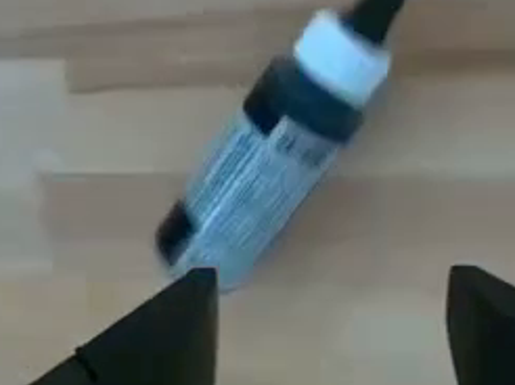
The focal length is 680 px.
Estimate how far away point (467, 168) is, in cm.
22.5
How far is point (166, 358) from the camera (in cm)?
7.4
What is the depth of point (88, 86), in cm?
24.6
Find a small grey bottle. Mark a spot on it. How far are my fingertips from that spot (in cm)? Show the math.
Where the fingertips would meet: at (349, 303), depth ≈ 10.9 cm
Small grey bottle: at (283, 128), depth ≈ 19.9 cm
Forward = object depth − fingertip depth = 19.9 − 10.9 = 9.0 cm
Right of the fingertips ≈ -1.0 cm
Down from the fingertips ≈ -3.6 cm
Distance = √(forward² + right² + down²) = √(9.0² + (-1.0)² + (-3.6)²) = 9.7 cm
